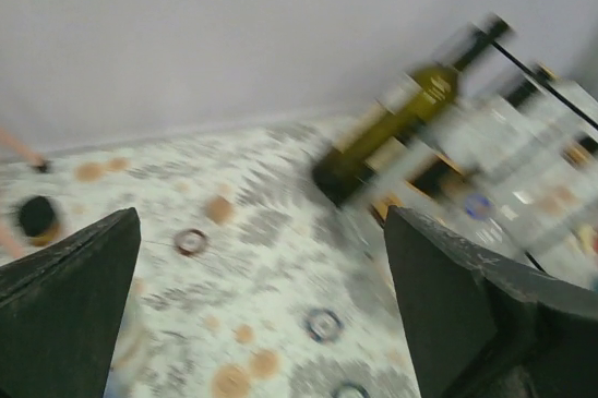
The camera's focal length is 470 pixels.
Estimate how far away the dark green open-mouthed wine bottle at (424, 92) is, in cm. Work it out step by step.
Actual size ≈ 29.0 cm
Endpoints: (323, 192), (500, 19)
Size in the image = sqrt((500 - 323)^2 + (192 - 19)^2) = 248 px
Depth = focal length * actual size / size in the image = 470 * 29.0 / 248 = 55.0 cm
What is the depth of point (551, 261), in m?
0.595
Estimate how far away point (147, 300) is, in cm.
53.7
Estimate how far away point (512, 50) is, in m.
0.781
